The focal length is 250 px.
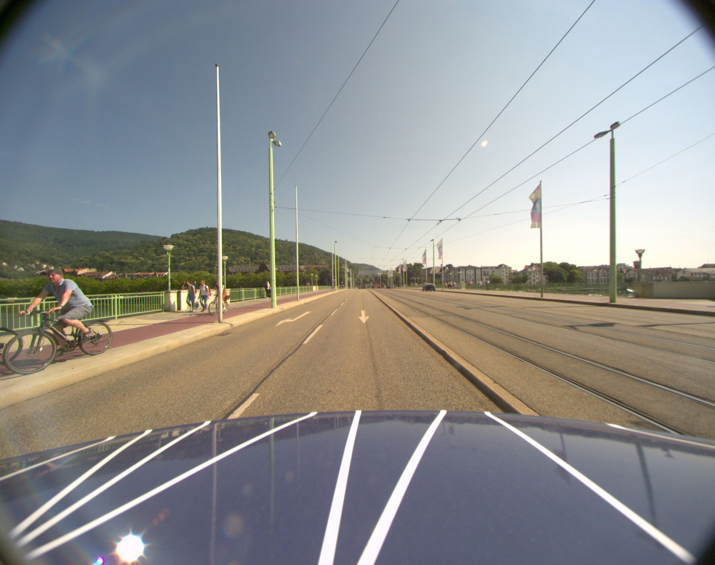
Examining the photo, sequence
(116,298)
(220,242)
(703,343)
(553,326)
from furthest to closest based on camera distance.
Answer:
(116,298) → (220,242) → (553,326) → (703,343)

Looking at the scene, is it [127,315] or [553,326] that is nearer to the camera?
[553,326]

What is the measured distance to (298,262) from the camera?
2155 centimetres

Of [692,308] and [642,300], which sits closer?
[692,308]

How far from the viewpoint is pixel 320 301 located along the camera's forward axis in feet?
80.2

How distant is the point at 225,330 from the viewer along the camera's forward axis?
9.00m

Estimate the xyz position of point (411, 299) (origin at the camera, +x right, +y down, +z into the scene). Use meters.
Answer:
(4.55, 1.23, 21.82)

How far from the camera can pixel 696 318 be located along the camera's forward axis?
10537mm

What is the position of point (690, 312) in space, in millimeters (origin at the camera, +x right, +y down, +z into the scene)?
(14861, 1239, 11242)

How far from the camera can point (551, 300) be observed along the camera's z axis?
19646 mm

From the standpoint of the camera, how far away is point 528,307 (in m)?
15.2

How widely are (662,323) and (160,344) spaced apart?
16.7 m

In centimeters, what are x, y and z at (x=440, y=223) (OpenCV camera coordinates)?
(498, -379, 1531)

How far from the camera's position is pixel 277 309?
618 inches

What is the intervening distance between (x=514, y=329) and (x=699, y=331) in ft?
18.1

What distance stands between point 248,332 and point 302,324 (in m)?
2.24

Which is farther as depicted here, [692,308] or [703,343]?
[692,308]

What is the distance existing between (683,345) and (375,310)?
1118 centimetres

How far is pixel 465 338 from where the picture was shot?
22.2 ft

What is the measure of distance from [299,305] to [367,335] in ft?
41.0

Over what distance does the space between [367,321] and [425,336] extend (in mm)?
4093

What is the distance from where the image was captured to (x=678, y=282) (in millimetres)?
16344

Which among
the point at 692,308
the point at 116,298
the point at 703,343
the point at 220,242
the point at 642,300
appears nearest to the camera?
the point at 703,343
